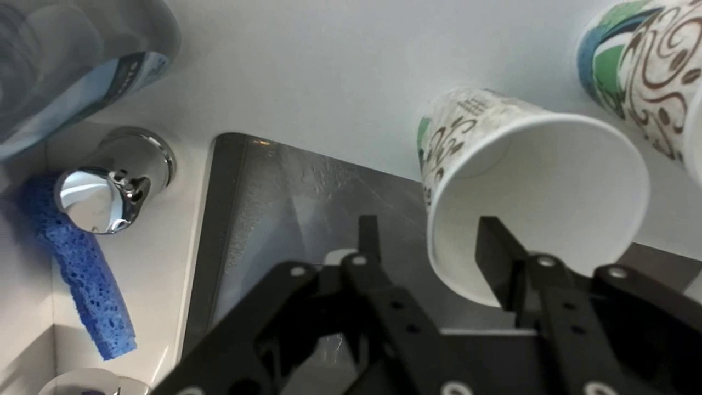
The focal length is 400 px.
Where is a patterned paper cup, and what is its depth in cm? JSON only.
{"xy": [639, 48], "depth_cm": 17.9}
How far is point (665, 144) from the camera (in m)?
0.165
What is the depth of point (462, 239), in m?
0.211
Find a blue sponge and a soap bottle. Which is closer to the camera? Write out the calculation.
Blue sponge: pixel (72, 243), depth ~ 22.4 cm
Soap bottle: pixel (89, 48), depth ~ 14.2 cm
Comparison: 14.2 < 22.4
Closer to the camera: soap bottle
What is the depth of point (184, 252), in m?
0.303
